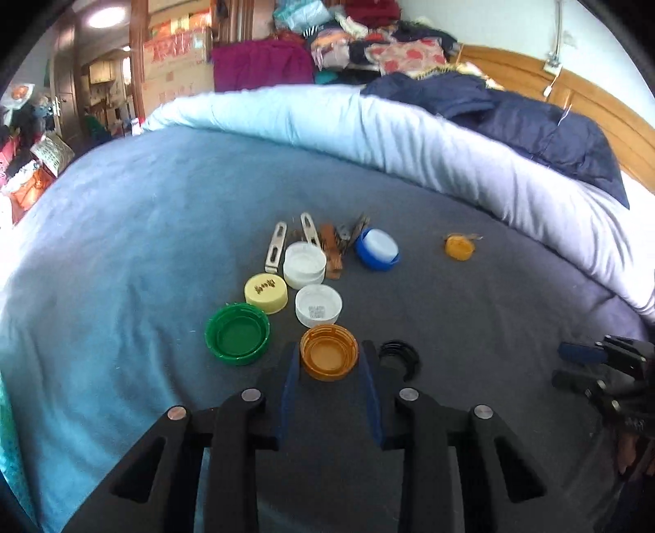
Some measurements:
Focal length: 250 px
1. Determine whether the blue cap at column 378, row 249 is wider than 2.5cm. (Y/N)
Y
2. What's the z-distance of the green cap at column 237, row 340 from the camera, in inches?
5.5in
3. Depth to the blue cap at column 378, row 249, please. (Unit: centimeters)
19.6cm
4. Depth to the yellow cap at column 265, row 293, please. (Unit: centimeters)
16.0cm
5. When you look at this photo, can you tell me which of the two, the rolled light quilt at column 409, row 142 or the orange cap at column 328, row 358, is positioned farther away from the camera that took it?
the rolled light quilt
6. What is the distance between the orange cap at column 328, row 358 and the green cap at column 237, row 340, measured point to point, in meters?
0.058m
